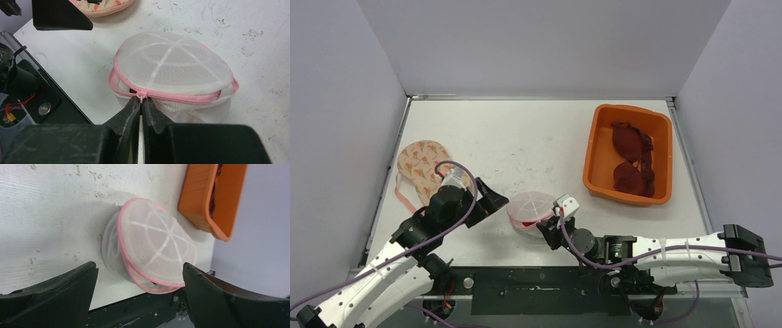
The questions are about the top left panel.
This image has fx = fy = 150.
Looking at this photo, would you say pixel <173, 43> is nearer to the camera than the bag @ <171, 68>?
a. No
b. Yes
a
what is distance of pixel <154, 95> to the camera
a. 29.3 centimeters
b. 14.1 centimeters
b
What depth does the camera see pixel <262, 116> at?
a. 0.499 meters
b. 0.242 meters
b
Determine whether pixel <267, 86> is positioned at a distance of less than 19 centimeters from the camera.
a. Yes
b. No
b
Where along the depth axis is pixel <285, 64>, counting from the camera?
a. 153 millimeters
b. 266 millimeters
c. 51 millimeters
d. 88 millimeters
b
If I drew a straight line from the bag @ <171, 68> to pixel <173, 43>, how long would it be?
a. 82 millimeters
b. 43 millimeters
b
